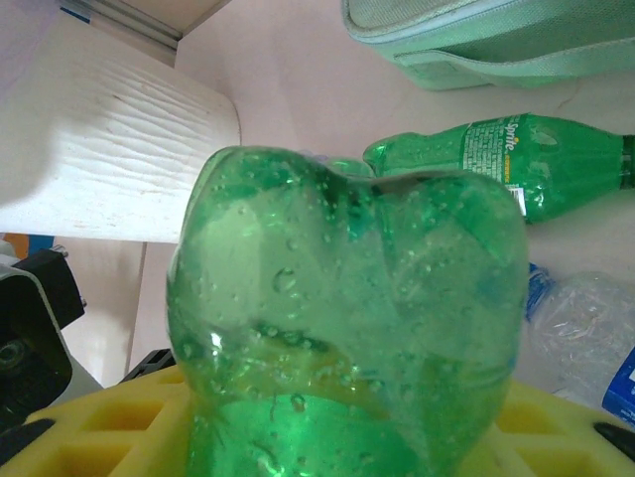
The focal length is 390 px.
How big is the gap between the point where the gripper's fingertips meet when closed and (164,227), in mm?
420

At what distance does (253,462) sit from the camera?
2.28 inches

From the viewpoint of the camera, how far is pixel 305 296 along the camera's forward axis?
59 mm

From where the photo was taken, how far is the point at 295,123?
41.8cm

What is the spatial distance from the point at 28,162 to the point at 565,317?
41.2 centimetres

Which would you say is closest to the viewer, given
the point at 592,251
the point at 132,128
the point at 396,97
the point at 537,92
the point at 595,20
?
the point at 595,20

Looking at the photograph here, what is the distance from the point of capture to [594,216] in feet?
0.695

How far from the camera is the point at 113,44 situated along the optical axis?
0.399 metres

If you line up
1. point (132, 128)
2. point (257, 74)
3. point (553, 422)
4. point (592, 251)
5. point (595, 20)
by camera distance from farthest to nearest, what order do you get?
1. point (257, 74)
2. point (132, 128)
3. point (592, 251)
4. point (595, 20)
5. point (553, 422)

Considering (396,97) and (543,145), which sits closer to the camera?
(543,145)

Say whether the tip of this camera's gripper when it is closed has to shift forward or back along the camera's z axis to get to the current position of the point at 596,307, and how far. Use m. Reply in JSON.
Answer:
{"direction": "forward", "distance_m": 0.071}

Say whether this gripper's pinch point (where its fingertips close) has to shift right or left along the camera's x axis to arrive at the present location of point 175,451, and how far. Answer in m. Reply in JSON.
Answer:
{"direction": "left", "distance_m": 0.024}

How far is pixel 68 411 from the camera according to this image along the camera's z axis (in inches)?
2.58

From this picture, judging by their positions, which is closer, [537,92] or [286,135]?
[537,92]

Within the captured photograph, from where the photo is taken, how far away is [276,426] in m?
0.058

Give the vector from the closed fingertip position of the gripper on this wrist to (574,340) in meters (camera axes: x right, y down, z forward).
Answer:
(0.115, 0.012, 0.079)

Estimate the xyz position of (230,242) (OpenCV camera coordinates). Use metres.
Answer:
(-0.013, 0.001, 0.061)

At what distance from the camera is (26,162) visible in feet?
1.103

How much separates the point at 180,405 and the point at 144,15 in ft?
2.583

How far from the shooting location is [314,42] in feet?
1.362

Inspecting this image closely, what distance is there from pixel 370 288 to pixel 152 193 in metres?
0.413

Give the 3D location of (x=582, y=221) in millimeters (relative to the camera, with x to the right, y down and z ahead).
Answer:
(149, -10, 216)

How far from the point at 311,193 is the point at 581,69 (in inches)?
7.83

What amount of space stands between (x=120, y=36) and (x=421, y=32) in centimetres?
64.2

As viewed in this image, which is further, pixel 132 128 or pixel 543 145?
pixel 132 128

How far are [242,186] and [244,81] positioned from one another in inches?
19.37

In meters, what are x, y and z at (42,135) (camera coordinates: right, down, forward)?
(-0.237, -0.089, 0.335)
